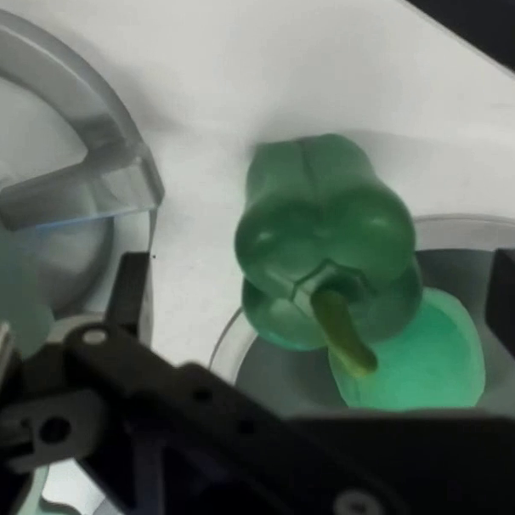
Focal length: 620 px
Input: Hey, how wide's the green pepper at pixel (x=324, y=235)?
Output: About 4.1 centimetres, judging by the image.
